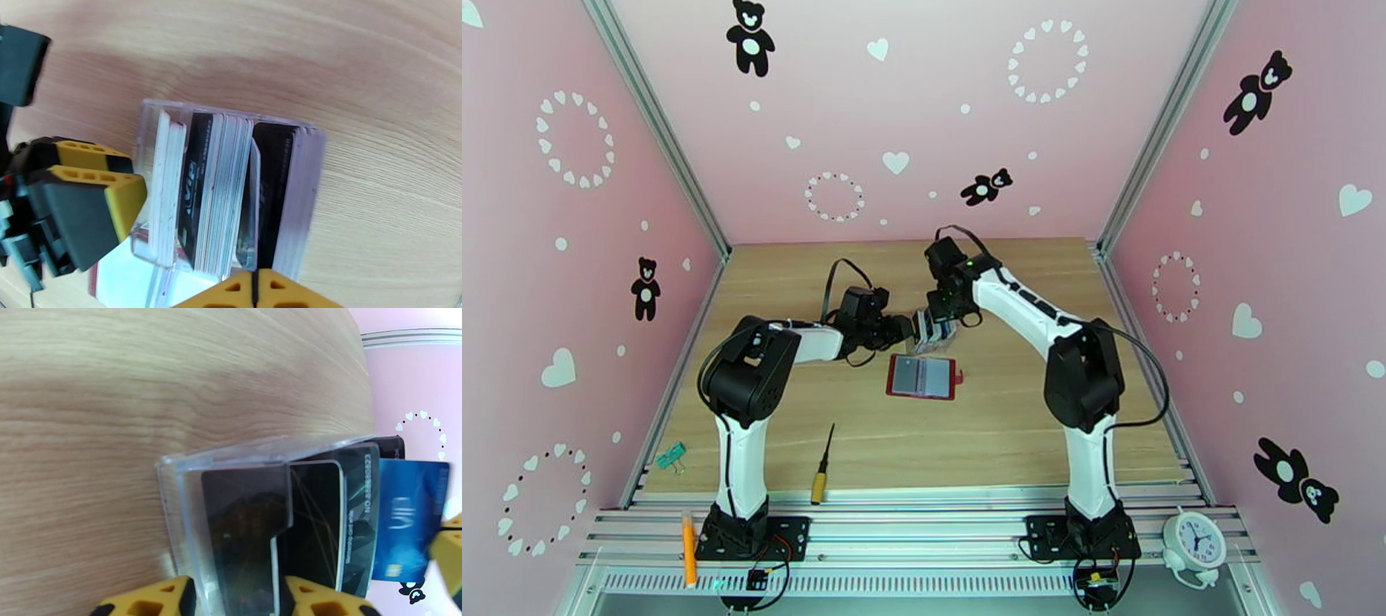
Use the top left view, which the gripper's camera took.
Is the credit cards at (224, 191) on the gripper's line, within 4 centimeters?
Yes.

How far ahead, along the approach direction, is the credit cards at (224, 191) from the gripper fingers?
About 4.9 centimeters.

